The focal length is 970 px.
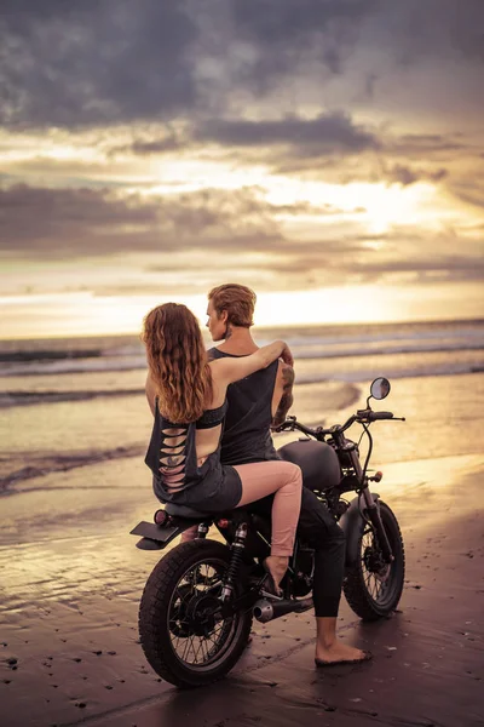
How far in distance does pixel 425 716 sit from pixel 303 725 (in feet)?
1.76

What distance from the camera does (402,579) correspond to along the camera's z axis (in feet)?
19.2

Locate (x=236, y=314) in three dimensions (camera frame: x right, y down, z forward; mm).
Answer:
(-27, -242, 4770)

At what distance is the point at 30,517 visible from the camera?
8.65 meters

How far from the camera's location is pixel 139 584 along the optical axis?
6402mm

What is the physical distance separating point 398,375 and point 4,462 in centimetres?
1978

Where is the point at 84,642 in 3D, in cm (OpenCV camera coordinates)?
(-86, 152, 527)

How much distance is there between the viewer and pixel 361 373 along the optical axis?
32.2 m

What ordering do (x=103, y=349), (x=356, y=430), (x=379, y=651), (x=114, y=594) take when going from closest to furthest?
(x=379, y=651) → (x=114, y=594) → (x=356, y=430) → (x=103, y=349)

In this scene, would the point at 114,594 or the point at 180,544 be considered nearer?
the point at 180,544

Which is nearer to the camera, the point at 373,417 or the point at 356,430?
the point at 373,417

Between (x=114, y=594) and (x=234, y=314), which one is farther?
(x=114, y=594)

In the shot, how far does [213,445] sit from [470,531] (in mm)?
3900

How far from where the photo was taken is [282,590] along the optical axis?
4922 mm

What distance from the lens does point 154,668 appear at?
4.48 m

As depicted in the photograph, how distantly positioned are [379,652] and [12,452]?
29.6ft

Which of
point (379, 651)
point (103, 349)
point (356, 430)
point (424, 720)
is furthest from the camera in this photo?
point (103, 349)

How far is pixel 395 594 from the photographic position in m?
5.77

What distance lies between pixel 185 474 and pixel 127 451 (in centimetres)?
865

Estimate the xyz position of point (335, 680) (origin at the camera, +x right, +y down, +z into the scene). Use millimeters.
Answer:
(455, 1534, 4680)

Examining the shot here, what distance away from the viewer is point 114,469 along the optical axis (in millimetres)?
11422

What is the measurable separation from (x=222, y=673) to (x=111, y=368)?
34566 mm

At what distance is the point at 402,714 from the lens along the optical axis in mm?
4227
